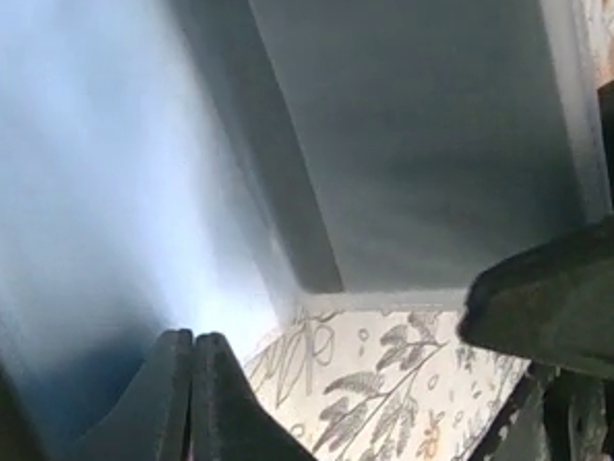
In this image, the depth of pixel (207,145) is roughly 14.8 cm.
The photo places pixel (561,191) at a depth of 14.4 cm.
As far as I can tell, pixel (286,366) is 19.0 cm from the camera.
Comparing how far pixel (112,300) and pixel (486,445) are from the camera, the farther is pixel (486,445).
